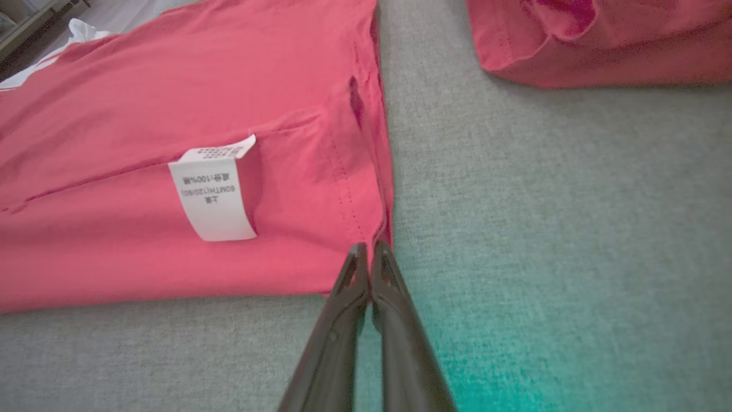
the spot at 233,249 depth value	12 centimetres
camera-to-spot at 349,45 distance	16 centimetres
the spot at 639,389 camera depth	8 centimetres
the spot at 275,82 observed depth	16 centimetres
